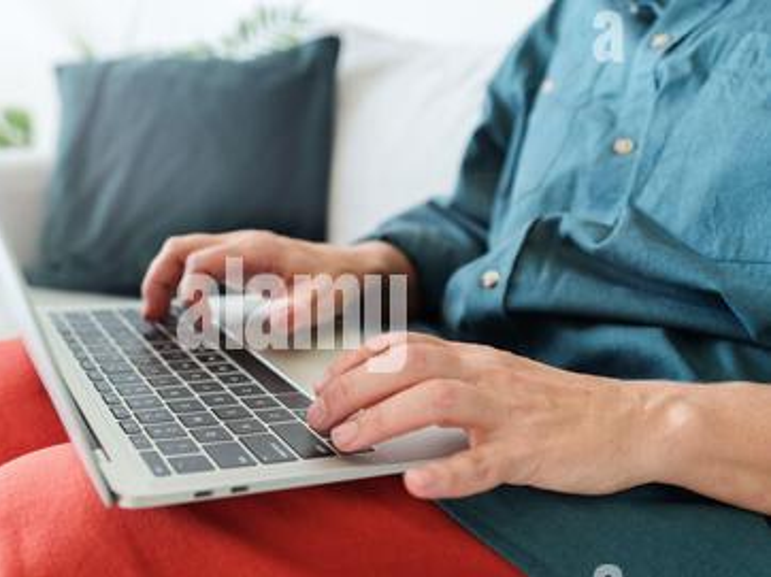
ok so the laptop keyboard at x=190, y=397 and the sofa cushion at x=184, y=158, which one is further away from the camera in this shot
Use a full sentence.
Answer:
Looking at the laptop keyboard at x=190, y=397 and the sofa cushion at x=184, y=158, the one further back is the sofa cushion.
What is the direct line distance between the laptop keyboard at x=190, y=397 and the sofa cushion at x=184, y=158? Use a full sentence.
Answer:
Measured point to point, the laptop keyboard at x=190, y=397 and the sofa cushion at x=184, y=158 are 722 mm apart.
